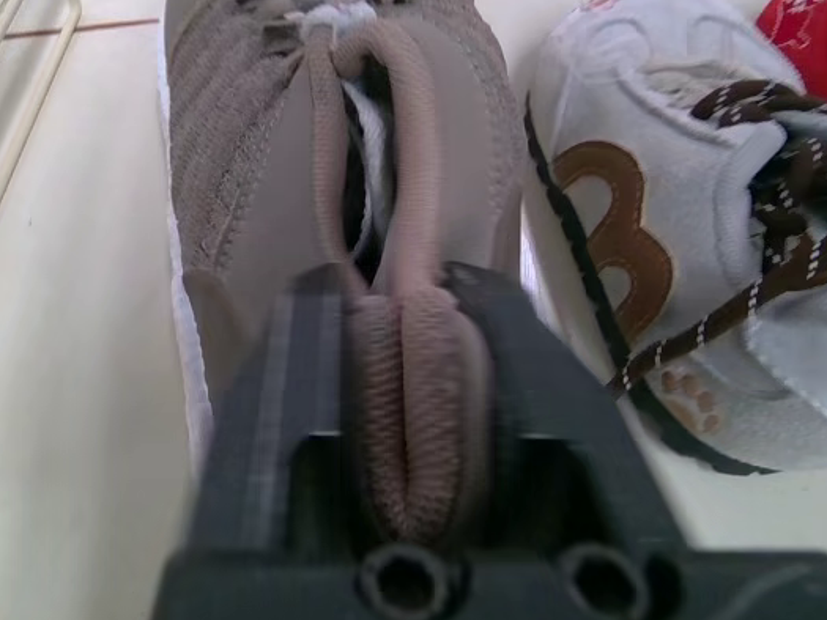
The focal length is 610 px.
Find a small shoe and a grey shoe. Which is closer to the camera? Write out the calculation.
Small shoe: pixel (686, 155), depth ≈ 13.7 cm
Grey shoe: pixel (339, 106), depth ≈ 10.7 cm
Depths: 10.7 < 13.7
Answer: grey shoe
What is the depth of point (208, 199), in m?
0.117
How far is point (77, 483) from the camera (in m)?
0.154
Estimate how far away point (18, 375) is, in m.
0.169
